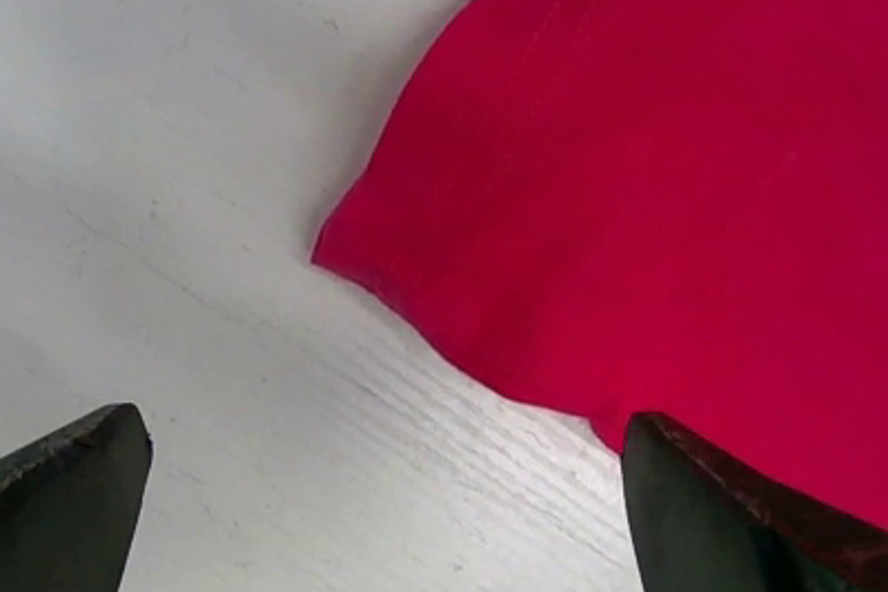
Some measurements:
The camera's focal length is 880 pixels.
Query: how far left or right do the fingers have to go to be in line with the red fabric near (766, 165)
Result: 82mm right
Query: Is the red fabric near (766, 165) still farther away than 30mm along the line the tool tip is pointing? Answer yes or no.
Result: Yes
